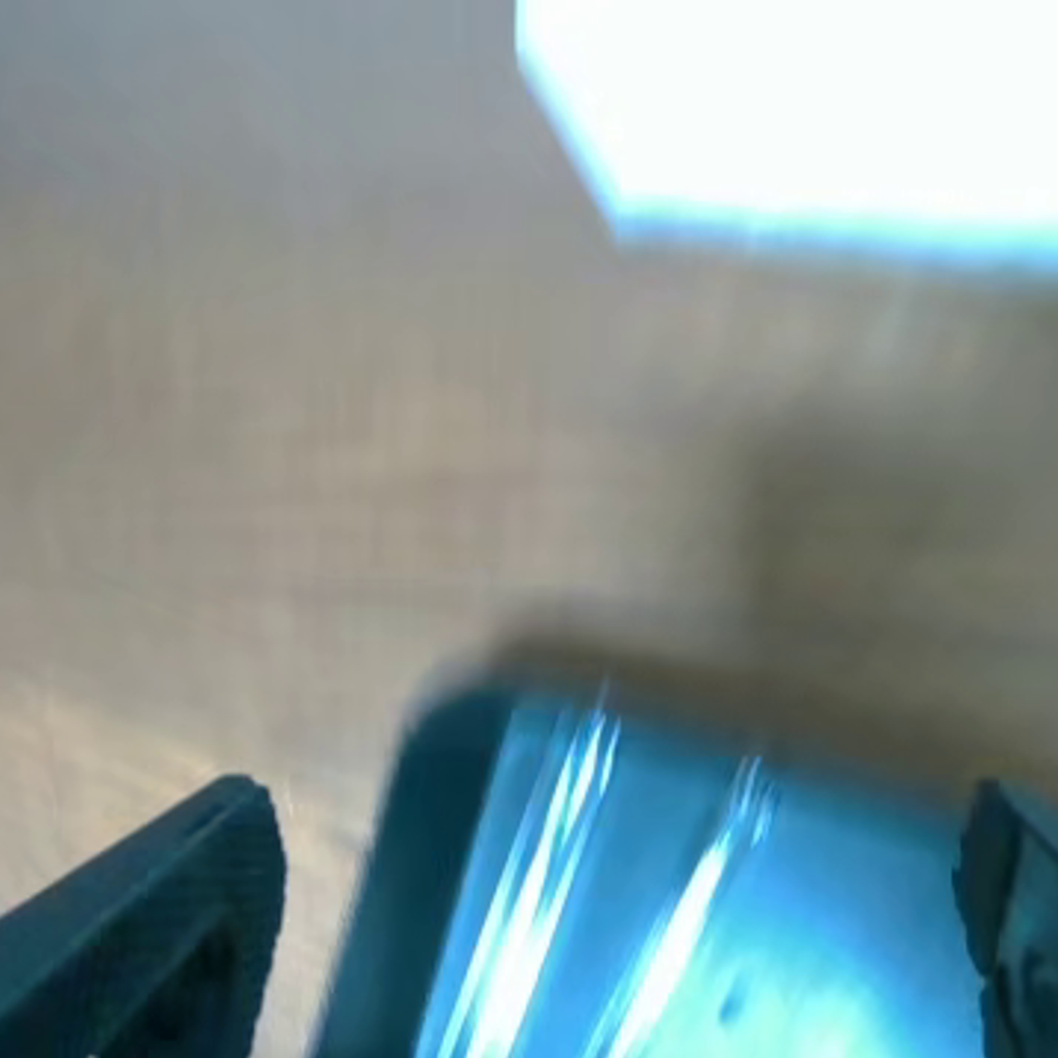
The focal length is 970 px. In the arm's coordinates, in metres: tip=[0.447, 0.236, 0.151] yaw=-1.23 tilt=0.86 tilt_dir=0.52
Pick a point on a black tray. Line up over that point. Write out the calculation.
Black tray: pixel (391, 885)
Spot straight below the gripper: (800, 800)
Error right in the picture ≈ -0.105 m
Error up in the picture ≈ -0.023 m
Picture right, in the arm's axes = (cos(yaw), sin(yaw)) = (cos(-1.23), sin(-1.23)) = (0.334, -0.942)
Picture up, in the arm's axes = (-sin(yaw), cos(yaw)) = (0.942, 0.334)
Move = error right * picture right + error up * picture up = -0.105 * (0.334, -0.942) + (-0.023) * (0.942, 0.334) = (-0.057, 0.091) m
New position = tip + move = (0.447, 0.236) + (-0.057, 0.091) = (0.390, 0.327) m
Length of the move = sqrt((-0.057)^2 + 0.091^2) = 0.107 m
Lined up before the move (within 0.02 m)? 0.107 >= 0.02, so no
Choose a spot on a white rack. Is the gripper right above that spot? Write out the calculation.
White rack: pixel (973, 107)
Spot straight below the gripper: (800, 800)
Error right in the picture ≈ 0.051 m
Error up in the picture ≈ 0.158 m
Picture right, in the arm's axes = (cos(yaw), sin(yaw)) = (cos(-1.23), sin(-1.23)) = (0.334, -0.942)
Picture up, in the arm's axes = (-sin(yaw), cos(yaw)) = (0.942, 0.334)
Move = error right * picture right + error up * picture up = 0.051 * (0.334, -0.942) + 0.158 * (0.942, 0.334) = (0.166, 0.005) m
New position = tip + move = (0.447, 0.236) + (0.166, 0.005) = (0.613, 0.241) m
Length of the move = sqrt(0.166^2 + 0.005^2) = 0.166 m
Lined up (within 0.02 m)? 0.166 >= 0.02, so no
